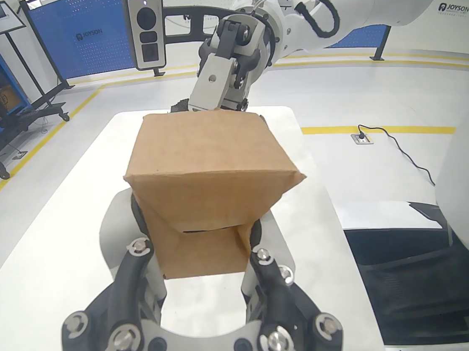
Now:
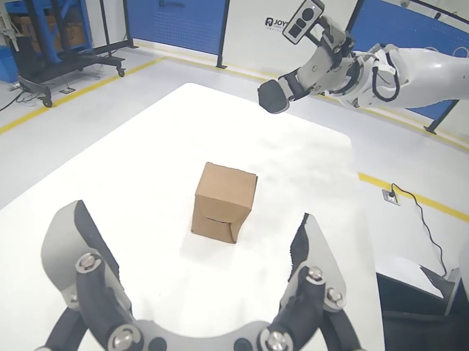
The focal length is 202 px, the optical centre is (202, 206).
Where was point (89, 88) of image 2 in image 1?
[40, 144]
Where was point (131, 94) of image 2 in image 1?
[81, 135]
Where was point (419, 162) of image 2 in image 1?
[377, 94]
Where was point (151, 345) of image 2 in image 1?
on the gripper
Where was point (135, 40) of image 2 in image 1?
[69, 80]
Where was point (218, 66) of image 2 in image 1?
[157, 75]
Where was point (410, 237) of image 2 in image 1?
[394, 171]
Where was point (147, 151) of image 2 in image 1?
[87, 208]
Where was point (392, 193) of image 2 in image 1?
[362, 135]
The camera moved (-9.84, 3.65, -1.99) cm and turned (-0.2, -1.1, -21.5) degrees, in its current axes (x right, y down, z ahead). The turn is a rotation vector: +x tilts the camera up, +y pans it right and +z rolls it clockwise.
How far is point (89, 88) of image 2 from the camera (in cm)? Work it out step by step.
In image 1: (40, 144)
Lens distortion: too large to triangulate
Estimated depth ≈ 200.2 cm
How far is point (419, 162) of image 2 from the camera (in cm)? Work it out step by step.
In image 1: (377, 94)
Lens distortion: too large to triangulate
Estimated depth ≈ 177.2 cm
